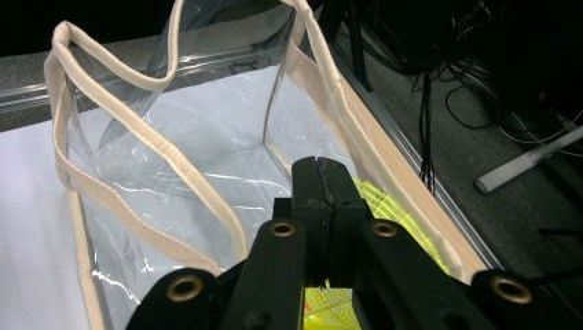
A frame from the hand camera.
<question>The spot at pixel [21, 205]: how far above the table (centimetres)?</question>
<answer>Relative to the table, the height of the spot at pixel [21, 205] is 0.0cm.</answer>
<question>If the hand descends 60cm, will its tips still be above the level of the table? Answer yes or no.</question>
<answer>no</answer>
